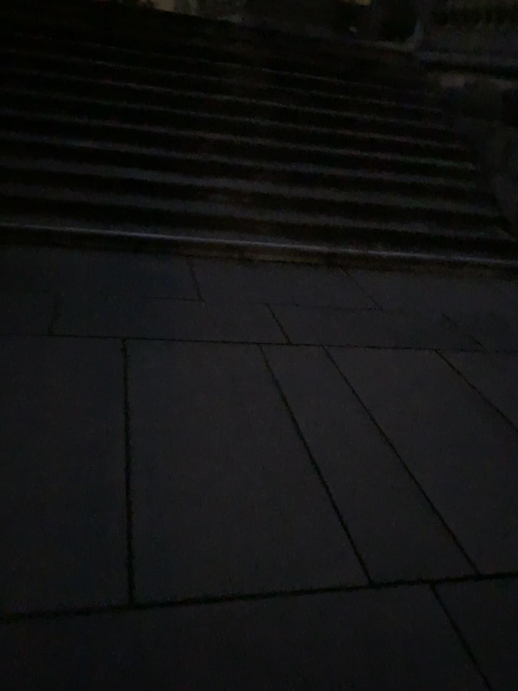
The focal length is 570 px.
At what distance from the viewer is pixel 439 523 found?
213 cm

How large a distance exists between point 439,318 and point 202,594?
304 cm

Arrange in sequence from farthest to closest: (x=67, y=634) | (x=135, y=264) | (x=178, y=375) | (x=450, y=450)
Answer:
(x=135, y=264), (x=178, y=375), (x=450, y=450), (x=67, y=634)

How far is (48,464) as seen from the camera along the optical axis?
82.5 inches

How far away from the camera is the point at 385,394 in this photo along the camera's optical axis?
3.01 m

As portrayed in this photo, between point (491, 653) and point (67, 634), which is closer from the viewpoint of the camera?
point (67, 634)

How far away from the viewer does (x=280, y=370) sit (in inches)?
121

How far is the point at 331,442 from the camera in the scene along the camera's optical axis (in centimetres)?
252

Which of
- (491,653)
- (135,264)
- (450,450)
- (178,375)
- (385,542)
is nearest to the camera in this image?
(491,653)

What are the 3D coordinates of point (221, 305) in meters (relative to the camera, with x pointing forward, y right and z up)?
(3.77, -0.24, 0.22)

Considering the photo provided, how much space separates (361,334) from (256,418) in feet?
4.38

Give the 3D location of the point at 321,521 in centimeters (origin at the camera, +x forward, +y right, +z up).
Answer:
(205, 23, -66)

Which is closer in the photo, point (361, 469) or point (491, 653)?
point (491, 653)

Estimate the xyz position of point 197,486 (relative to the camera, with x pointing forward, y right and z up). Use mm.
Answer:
(2119, -227, -549)

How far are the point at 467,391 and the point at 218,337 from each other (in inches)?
56.1

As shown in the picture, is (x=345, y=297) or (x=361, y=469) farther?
(x=345, y=297)

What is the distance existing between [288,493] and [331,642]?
62cm

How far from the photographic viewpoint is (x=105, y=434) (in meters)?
2.31

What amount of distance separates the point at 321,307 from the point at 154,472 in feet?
7.12

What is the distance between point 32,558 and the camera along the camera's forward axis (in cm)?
171

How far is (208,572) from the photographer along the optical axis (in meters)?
1.76

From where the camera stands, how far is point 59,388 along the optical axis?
8.40ft

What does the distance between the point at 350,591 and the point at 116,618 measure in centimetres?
71
